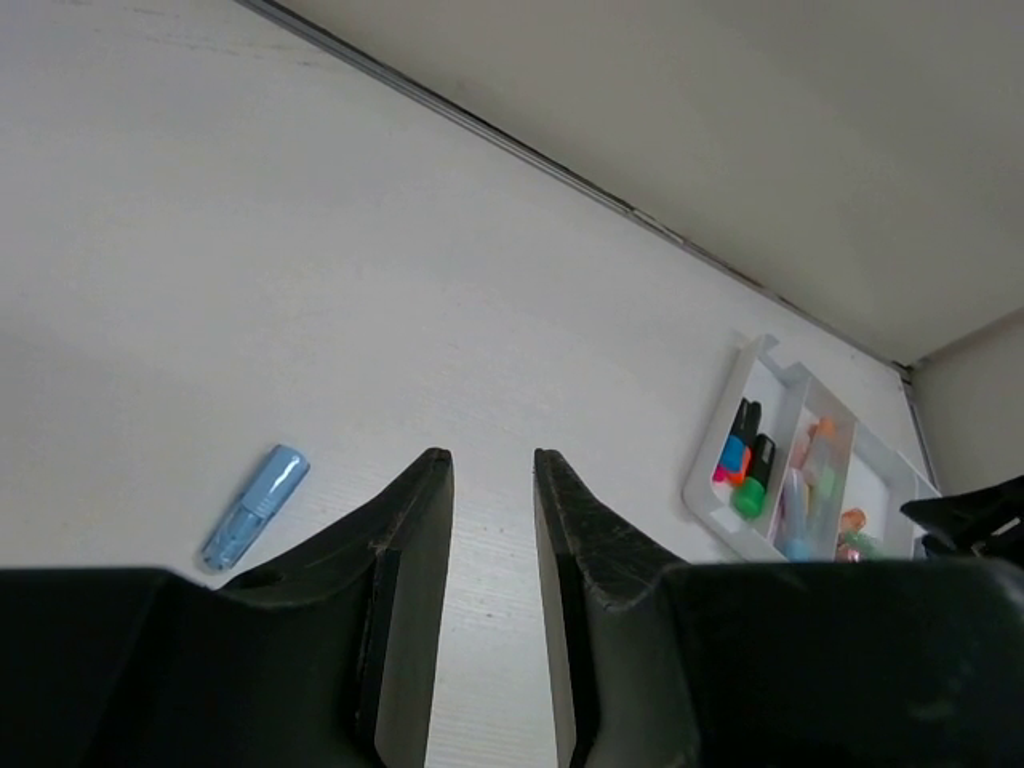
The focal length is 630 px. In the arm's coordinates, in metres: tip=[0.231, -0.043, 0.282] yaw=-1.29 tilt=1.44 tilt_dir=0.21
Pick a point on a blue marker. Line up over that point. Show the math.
Blue marker: at (285, 464)
Where the gripper would land: (273, 637)
Offset right in the image ≈ -0.014 m
Offset up in the image ≈ 0.100 m
Image right, in the arm's axes = (cos(yaw), sin(yaw)) = (cos(-1.29), sin(-1.29)) = (0.277, -0.961)
Image up, in the arm's axes = (-sin(yaw), cos(yaw)) = (0.961, 0.277)
Move = offset right * image right + offset up * image up = -0.014 * (0.277, -0.961) + 0.100 * (0.961, 0.277) = (0.092, 0.041) m
New position = tip + move = (0.231, -0.043) + (0.092, 0.041) = (0.323, -0.002) m
Length of the move = sqrt(0.092^2 + 0.041^2) = 0.101 m
Lined up to begin with (within 0.02 m)? 0.101 >= 0.02, so no
